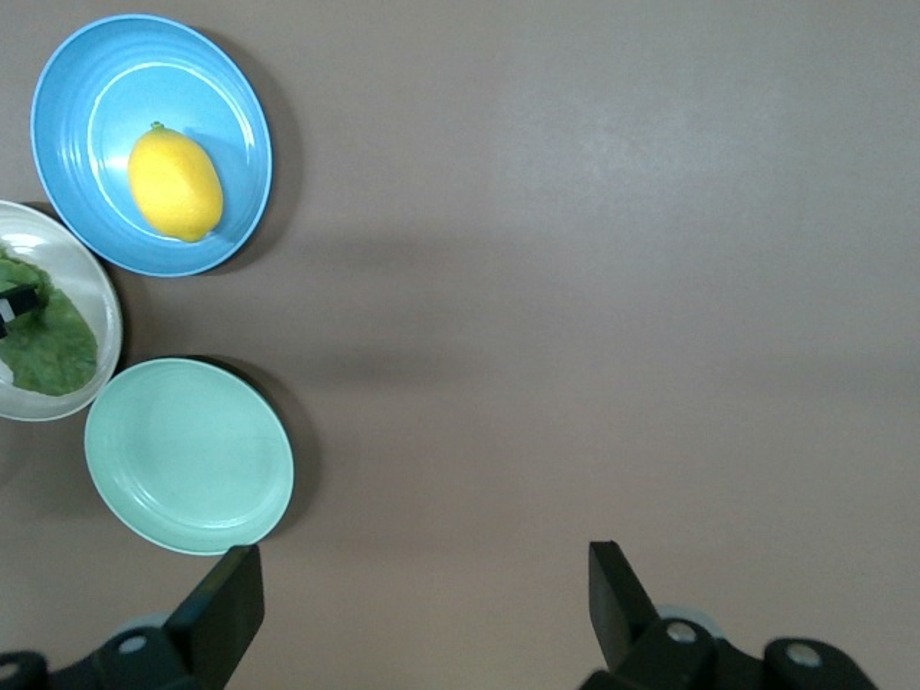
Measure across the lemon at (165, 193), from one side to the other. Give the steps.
True size ~ 6.6 cm
Opposite edges: (144, 215), (206, 153)
Apparent size = sqrt((206 - 144)**2 + (215 - 153)**2) = 88 px
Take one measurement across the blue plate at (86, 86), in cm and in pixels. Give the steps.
True size ~ 19.6 cm
Opposite edges: (32, 145), (270, 145)
Apparent size = 270 - 32 = 238 px
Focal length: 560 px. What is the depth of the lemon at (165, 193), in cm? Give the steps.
Depth = focal length * true size / apparent size = 560 * 6.6 / 88 = 42.0 cm
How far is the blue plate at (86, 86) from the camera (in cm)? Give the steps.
Depth = focal length * true size / apparent size = 560 * 19.6 / 238 = 46.1 cm
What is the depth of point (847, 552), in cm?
50.9
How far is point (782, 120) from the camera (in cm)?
42.2
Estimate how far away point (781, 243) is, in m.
0.45
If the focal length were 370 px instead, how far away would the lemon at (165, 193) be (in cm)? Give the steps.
Depth = focal length * true size / apparent size = 370 * 6.6 / 88 = 27.8 cm
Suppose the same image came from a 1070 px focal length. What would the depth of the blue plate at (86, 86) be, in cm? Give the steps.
Depth = focal length * true size / apparent size = 1070 * 19.6 / 238 = 88.1 cm
